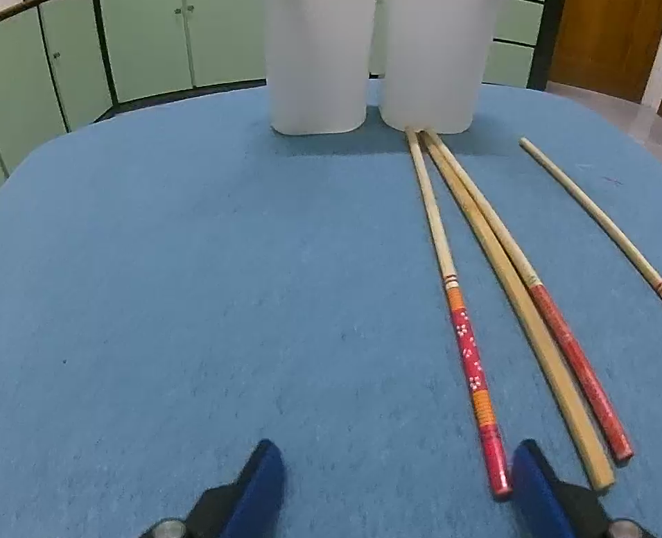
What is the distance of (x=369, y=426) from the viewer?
5.03 inches

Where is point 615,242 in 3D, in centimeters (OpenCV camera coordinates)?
(15.3, -2.1, 19.5)

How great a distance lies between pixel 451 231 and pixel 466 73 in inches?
5.03

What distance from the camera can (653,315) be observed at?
0.16 m

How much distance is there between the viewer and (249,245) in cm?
19.9

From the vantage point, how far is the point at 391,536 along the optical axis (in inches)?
3.96

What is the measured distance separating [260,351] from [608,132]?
0.36 m

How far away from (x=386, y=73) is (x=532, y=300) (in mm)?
185

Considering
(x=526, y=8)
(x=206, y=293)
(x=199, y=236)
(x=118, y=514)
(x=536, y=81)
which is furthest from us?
(x=536, y=81)

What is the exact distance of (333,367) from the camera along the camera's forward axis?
5.73 inches

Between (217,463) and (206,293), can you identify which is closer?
(217,463)

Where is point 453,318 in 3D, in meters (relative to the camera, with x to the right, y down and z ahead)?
(0.047, 0.018, 0.157)

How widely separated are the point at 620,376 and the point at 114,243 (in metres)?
0.25

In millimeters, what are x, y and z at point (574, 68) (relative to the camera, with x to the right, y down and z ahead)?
(1406, -1321, 2115)

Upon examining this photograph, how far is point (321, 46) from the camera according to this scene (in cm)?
23.7

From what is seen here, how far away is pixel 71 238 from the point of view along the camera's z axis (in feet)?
0.72

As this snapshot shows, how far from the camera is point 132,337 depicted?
16.2 centimetres

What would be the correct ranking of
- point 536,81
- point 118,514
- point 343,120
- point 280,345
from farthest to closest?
point 536,81 → point 343,120 → point 280,345 → point 118,514

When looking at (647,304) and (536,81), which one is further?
(536,81)

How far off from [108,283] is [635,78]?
9.940 feet

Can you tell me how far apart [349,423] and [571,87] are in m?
2.74

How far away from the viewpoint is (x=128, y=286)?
0.18 m

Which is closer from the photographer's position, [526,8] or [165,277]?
[165,277]
